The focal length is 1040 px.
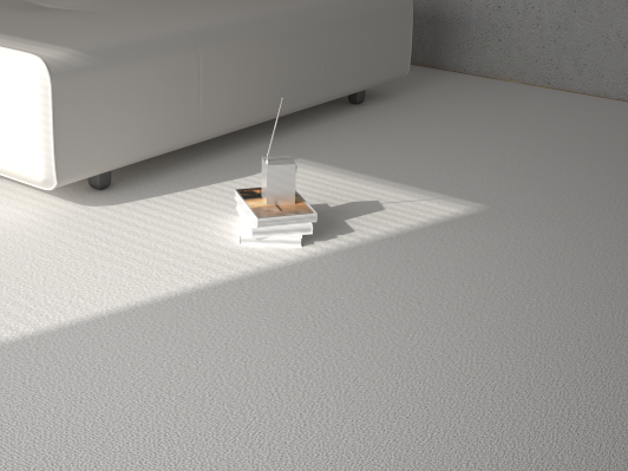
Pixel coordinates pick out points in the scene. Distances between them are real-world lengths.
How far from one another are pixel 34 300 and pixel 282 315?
2.15 ft

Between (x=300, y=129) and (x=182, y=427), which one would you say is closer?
(x=182, y=427)

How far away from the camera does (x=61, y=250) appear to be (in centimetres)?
307

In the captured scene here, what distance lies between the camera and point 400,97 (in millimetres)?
4878

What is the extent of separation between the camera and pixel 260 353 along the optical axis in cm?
253

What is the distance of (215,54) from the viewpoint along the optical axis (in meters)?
3.73

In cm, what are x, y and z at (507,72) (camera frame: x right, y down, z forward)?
(97, -82, 525)

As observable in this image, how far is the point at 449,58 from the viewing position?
17.8 feet

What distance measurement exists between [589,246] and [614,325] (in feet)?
1.76

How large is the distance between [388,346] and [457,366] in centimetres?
18

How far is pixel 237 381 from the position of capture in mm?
2403

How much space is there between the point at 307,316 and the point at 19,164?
1192 mm

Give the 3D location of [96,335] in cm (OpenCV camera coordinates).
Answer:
(-54, 24, 258)

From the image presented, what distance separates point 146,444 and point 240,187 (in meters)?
1.59

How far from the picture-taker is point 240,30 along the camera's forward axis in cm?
383

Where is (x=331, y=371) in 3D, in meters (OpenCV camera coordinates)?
(0.04, 0.31, 2.46)

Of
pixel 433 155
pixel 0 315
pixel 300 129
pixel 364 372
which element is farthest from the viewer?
pixel 300 129

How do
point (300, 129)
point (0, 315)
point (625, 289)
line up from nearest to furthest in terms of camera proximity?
point (0, 315) < point (625, 289) < point (300, 129)

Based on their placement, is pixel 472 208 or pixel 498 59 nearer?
pixel 472 208

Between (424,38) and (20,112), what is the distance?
2777mm

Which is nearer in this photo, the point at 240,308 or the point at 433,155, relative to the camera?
the point at 240,308

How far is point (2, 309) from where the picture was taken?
8.85 feet

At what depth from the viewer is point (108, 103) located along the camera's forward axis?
3361mm
